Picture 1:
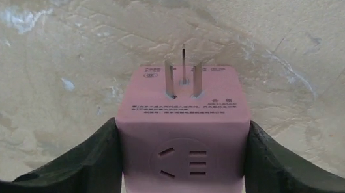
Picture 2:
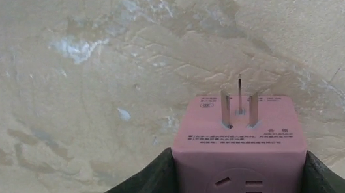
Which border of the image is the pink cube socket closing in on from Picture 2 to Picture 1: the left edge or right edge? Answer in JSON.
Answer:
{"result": "left edge"}
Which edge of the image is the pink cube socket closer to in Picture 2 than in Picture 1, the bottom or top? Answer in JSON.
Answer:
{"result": "bottom"}
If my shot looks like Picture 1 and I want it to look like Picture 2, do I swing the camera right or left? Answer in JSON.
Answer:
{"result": "left"}
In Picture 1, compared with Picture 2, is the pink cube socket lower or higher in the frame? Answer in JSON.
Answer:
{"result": "higher"}
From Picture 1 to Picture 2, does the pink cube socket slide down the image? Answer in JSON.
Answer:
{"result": "yes"}
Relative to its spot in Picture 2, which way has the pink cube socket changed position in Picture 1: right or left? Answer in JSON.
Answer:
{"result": "left"}
